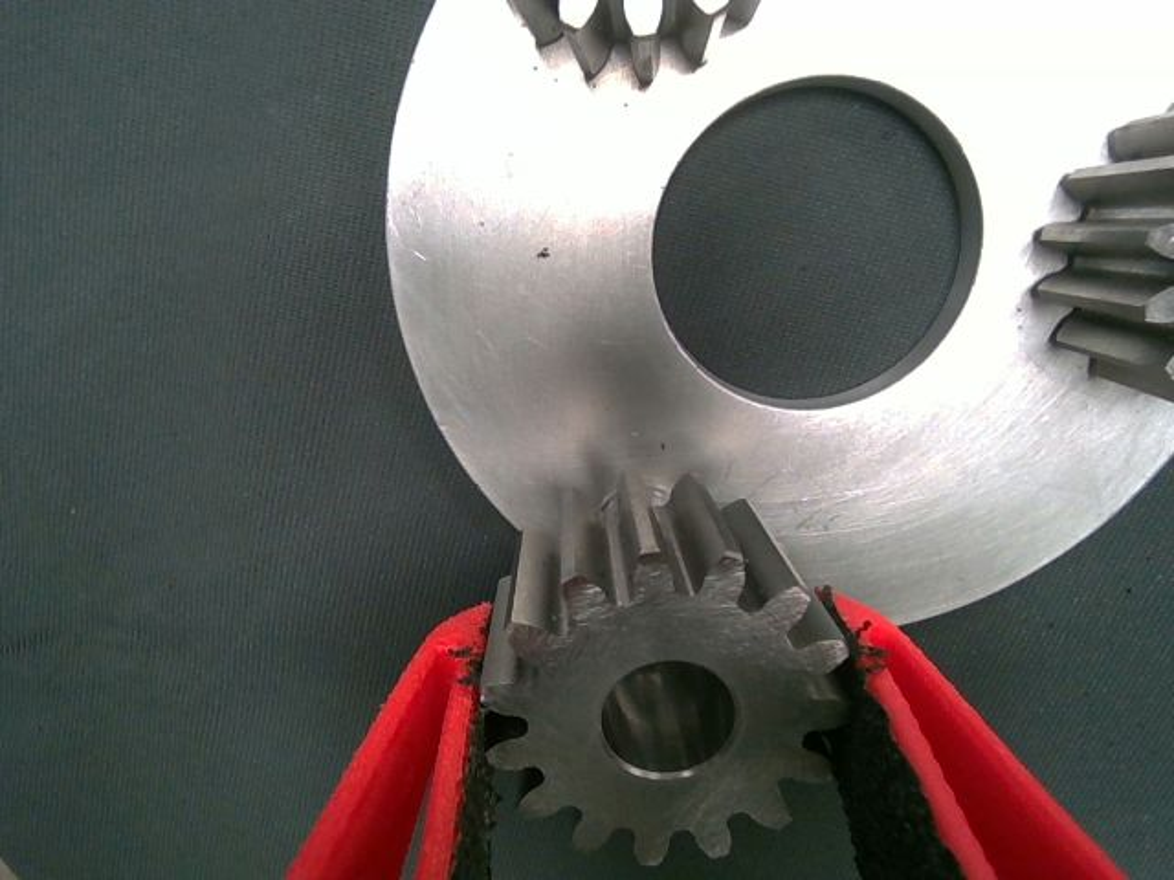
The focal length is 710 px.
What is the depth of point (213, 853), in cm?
16.6
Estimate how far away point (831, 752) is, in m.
0.082
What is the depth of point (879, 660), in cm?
7.6
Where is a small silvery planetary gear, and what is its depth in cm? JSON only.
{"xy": [663, 655], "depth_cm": 7.6}
